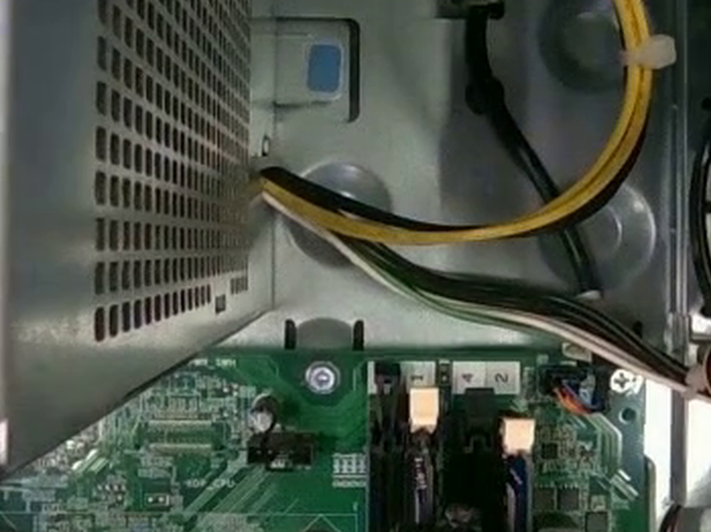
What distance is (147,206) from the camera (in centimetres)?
9.2

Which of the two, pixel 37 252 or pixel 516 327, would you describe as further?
pixel 516 327

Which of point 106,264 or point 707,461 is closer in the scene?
point 106,264

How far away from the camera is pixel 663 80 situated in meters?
0.204

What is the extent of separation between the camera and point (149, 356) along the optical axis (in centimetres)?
9.2

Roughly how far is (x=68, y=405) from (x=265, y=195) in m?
0.121

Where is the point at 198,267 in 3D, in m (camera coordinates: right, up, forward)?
(-0.023, 0.000, 0.119)

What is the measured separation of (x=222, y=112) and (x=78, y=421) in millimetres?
77

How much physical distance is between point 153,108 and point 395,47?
124 mm

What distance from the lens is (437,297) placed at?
19.3cm

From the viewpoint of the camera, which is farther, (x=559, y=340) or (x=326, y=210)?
(x=559, y=340)

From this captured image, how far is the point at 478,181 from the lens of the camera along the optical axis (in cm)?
20.6

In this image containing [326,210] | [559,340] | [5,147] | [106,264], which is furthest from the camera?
[559,340]

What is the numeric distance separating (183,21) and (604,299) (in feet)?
0.443

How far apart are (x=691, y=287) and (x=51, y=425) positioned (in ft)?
0.576

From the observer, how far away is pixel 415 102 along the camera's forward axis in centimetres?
20.6

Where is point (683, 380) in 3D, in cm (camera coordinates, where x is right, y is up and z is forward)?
(7.5, -2.6, 18.3)

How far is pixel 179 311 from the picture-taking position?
0.350 ft

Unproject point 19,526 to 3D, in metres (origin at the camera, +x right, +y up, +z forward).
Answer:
(-0.082, -0.063, 0.199)

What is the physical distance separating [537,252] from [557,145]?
0.028 meters

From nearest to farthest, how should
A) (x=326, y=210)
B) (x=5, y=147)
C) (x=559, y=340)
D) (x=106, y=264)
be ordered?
(x=5, y=147), (x=106, y=264), (x=326, y=210), (x=559, y=340)

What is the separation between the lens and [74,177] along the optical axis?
0.223ft

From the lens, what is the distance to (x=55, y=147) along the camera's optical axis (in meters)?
0.064
